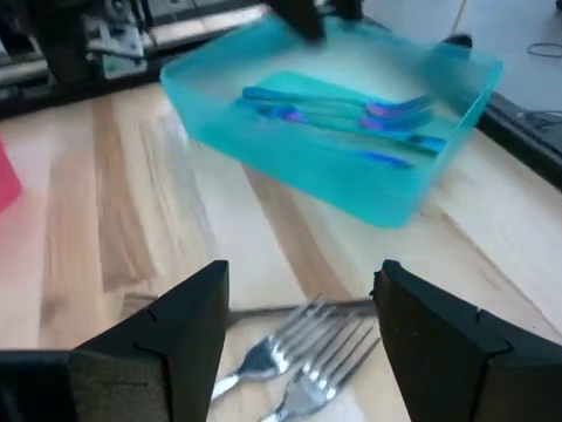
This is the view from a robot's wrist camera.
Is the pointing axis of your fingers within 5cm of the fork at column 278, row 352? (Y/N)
N
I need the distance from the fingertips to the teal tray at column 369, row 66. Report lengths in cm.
37.2cm
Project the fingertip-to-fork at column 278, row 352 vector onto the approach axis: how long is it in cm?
9.3cm
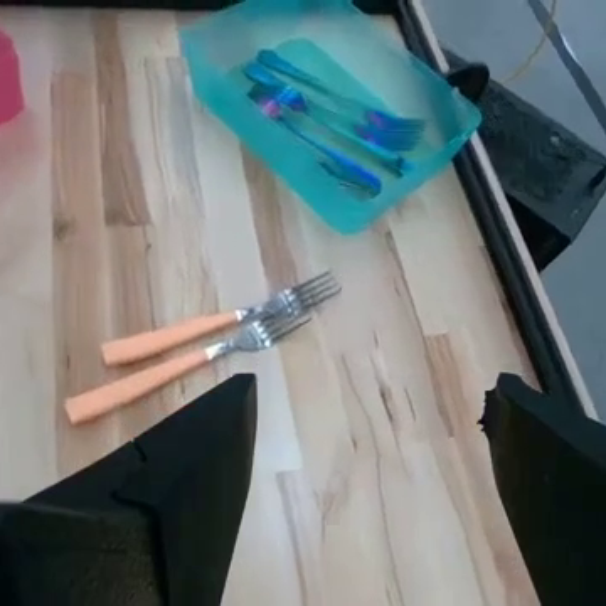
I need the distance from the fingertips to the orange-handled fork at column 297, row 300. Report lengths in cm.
37.8cm
